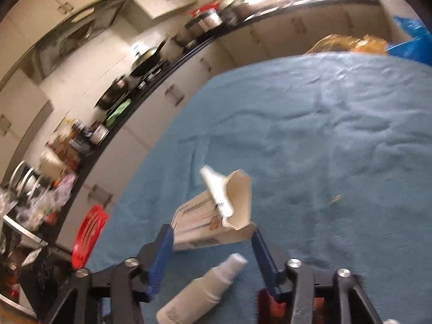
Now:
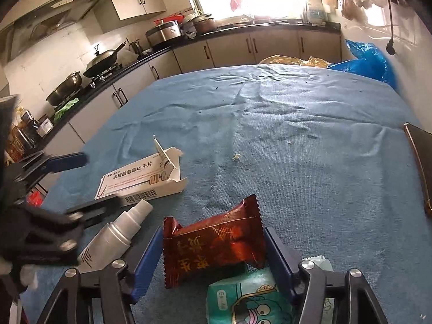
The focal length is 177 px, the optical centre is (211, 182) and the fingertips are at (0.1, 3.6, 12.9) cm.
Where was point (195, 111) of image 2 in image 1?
[274, 123]
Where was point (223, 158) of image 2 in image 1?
[321, 198]
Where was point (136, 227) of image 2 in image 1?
[227, 285]
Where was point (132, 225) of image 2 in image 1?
[222, 283]
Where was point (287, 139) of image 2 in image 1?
[384, 172]
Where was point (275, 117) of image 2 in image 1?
[369, 137]
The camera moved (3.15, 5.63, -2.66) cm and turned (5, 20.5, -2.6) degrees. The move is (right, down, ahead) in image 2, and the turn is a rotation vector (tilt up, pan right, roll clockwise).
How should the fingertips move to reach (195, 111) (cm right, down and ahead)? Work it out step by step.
Match in image 1: (274, 123)
Lens distortion: small
With the camera's turn undone = (274, 123) rotated by (-5, -20.5, 2.6) degrees = (210, 144)
Disparity in y = 144 - 111 = 33 px
Pixels from centre = 144 - 182 = -38 px
Depth = (focal length * move down - pixels from centre * move ahead) / disparity = (177 * 5.63 - (-38) * (-2.66)) / 33 = (996.51 - 101.08) / 33 = 895.43 / 33 = 27.1 cm
Right of the camera ≈ -2.6 cm
Down from the camera ≈ -11.5 cm
From the fingertips = (right, down, depth) - fingertips = (-2.6, -11.5, 27.1) - (0.1, 3.6, 12.9) = (-2.7, -15.1, 14.2) cm
Between the fingers? no
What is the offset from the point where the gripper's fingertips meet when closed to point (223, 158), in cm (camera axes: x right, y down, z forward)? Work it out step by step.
Match in image 1: (321, 198)
Lens distortion: significant, but it mostly cancels in the depth
With the camera's turn undone = (321, 198) rotated by (-5, -20.5, 2.6) degrees = (246, 214)
Disparity in y = 214 - 158 = 56 px
Pixels from centre = 214 - 182 = 32 px
Depth = (focal length * move down - pixels from centre * move ahead) / disparity = (177 * 5.63 - 32 * (-2.66)) / 56 = (996.51 - (-85.12)) / 56 = 1081.63 / 56 = 19.3 cm
Right of the camera = (x - centre x) * depth / focal length = (223 - 211) * 19.3 / 177 = 1.3 cm
Down from the camera = (y - centre y) * depth / focal length = (158 - 182) * 19.3 / 177 = -2.6 cm
From the fingertips = (right, down, depth) - fingertips = (1.3, -2.6, 19.3) - (0.1, 3.6, 12.9) = (1.2, -6.2, 6.4) cm
Between the fingers? no
